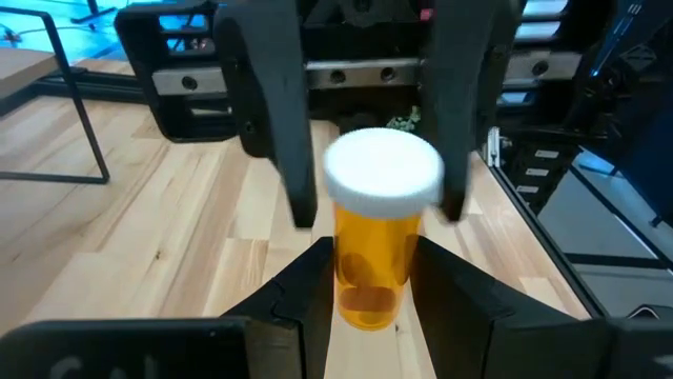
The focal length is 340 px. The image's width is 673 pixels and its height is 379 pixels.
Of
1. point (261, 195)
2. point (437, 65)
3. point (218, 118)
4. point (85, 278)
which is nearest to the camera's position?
point (437, 65)

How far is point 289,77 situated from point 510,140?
649 mm

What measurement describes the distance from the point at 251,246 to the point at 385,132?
29.5cm

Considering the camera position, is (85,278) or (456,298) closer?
(456,298)

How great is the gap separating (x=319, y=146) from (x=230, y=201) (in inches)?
8.12

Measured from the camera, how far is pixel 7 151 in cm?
42.7

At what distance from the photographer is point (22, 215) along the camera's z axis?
0.348 m

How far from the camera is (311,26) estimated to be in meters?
0.129

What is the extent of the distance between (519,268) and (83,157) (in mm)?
551

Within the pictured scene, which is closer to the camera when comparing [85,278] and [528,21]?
[528,21]

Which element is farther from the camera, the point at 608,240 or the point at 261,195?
the point at 608,240

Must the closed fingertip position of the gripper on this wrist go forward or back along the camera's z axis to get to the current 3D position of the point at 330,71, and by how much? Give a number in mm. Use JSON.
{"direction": "forward", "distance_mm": 22}

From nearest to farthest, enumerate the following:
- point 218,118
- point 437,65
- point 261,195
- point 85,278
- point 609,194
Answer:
point 437,65
point 218,118
point 85,278
point 261,195
point 609,194

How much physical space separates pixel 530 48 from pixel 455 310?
0.376ft

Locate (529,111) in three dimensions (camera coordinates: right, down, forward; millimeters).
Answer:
(88, -38, 156)

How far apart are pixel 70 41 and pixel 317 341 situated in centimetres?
390.9

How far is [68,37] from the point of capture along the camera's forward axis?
299.8cm

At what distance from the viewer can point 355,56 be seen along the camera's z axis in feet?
0.435

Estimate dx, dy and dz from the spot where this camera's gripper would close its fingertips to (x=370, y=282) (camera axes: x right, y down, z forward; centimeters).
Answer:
(-0.2, 0.6, -1.6)

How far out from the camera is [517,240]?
1.349 feet

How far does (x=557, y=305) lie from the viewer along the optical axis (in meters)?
0.338

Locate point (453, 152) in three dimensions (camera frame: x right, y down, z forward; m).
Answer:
(0.029, -0.010, 0.087)

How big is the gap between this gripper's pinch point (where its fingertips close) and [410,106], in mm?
72

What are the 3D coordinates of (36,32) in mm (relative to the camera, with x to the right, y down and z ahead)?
(-2670, -1411, 2969)

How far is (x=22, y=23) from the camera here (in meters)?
2.947

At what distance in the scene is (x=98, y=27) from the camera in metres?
3.165

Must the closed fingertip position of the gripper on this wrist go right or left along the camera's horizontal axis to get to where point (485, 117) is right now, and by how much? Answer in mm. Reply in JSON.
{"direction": "right", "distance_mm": 45}
